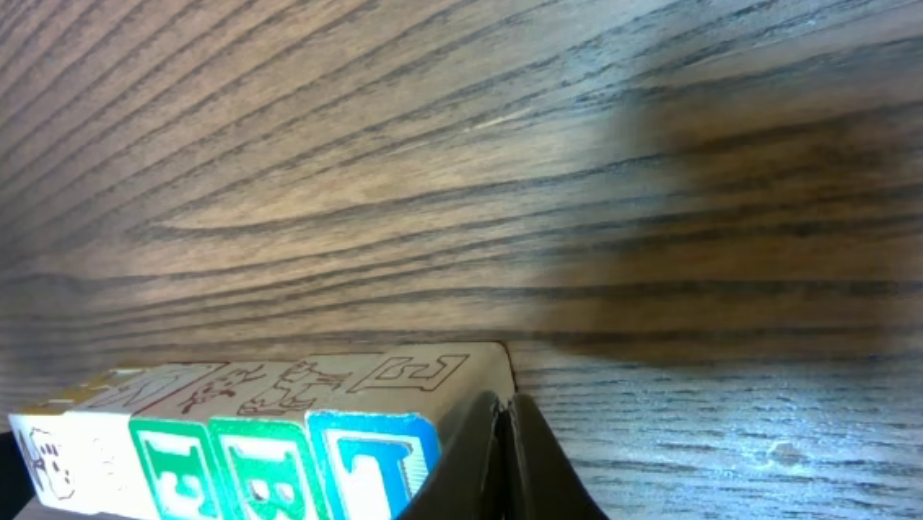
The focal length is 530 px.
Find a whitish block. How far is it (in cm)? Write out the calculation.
Pixel: (380, 434)
Edge pixels: (326, 484), (499, 346)
Size in pixels = √((499 - 326)² + (484 - 346)²) = 221 px
Physical size ≈ 4.2 cm
Distance = focal length × physical size / size in pixels = 530 × 4.2 / 221 = 10.1 cm
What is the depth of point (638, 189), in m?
0.096
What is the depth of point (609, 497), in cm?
11.2
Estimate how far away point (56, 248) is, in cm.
17.6
